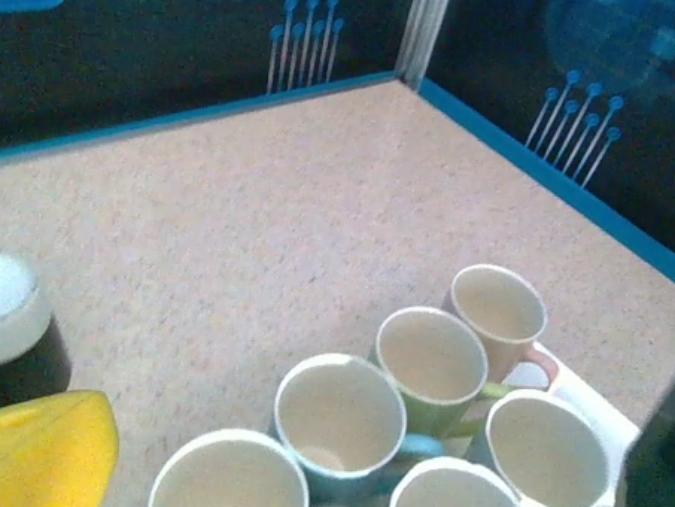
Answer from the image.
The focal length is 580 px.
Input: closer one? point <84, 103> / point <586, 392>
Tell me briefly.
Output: Looks like point <586, 392>.
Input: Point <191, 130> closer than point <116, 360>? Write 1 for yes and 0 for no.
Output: 0
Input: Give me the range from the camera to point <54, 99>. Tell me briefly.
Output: That's 25.8 in.
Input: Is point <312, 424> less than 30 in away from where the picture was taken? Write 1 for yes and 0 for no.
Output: 1
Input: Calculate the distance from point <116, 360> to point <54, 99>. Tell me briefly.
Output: They're about 13.2 in apart.
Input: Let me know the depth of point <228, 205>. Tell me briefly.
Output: I'd say 25.2 in.
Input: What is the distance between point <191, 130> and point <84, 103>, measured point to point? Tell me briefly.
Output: Roughly 4.7 in.
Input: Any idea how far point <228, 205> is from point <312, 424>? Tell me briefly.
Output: That's roughly 12.4 in.
